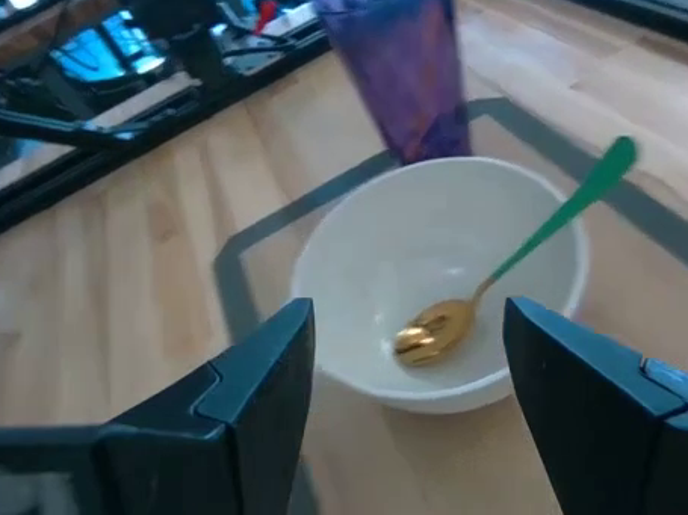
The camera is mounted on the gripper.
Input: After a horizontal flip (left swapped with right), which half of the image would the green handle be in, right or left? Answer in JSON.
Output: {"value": "left"}
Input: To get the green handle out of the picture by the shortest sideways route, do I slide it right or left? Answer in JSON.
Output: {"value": "right"}
